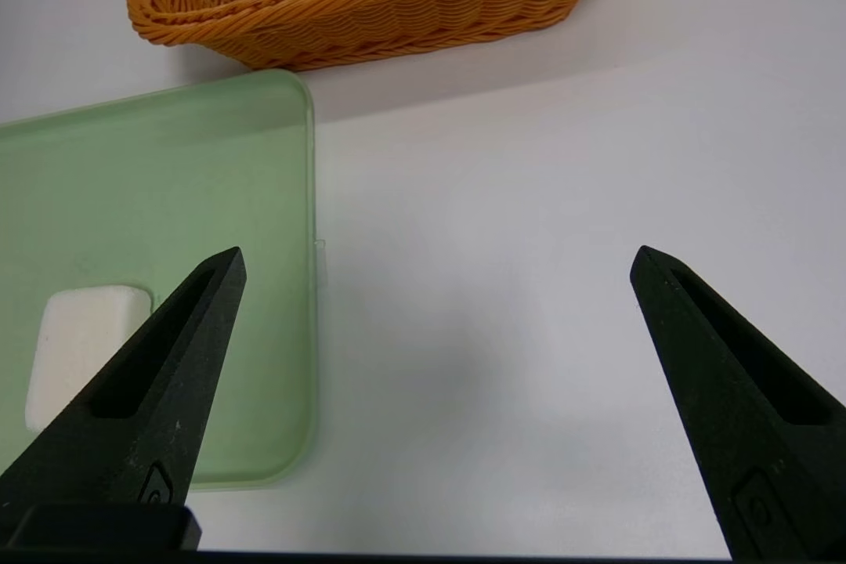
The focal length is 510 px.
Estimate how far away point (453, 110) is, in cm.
32.8
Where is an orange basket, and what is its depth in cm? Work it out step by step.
Location: (292, 34)
Opposite edges: (140, 35), (511, 35)
Size in pixels = 511 - 140 = 371 px
True size ≈ 22.6 cm
Depth = focal length × true size / size in pixels = 510 × 22.6 / 371 = 31.1 cm
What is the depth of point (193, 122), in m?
0.36
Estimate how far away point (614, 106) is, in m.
0.31
